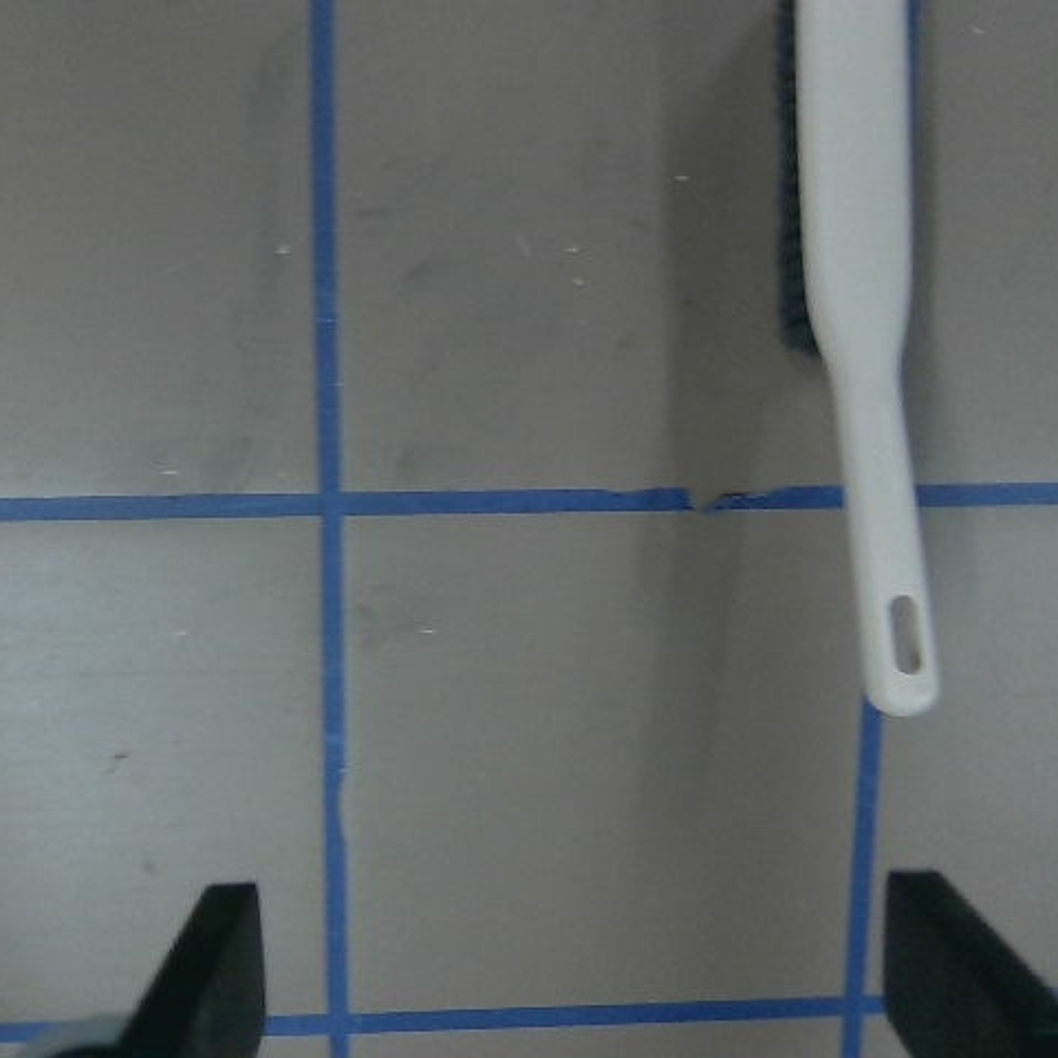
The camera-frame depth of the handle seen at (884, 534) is 37 cm.
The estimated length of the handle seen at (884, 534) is 12 cm.
